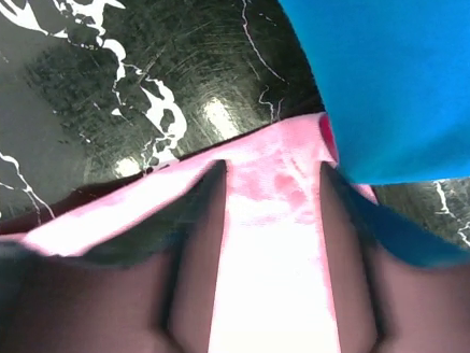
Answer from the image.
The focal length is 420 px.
In image terms, the vertical direction the pink hem at (143, 196) must move to reach the bright blue t-shirt at (444, 2) is up.
Pushing the pink hem at (143, 196) to the bright blue t-shirt at (444, 2) moves it, in depth from the camera, closer
direction to move the pink hem at (143, 196) to reach the bright blue t-shirt at (444, 2), left or right: right
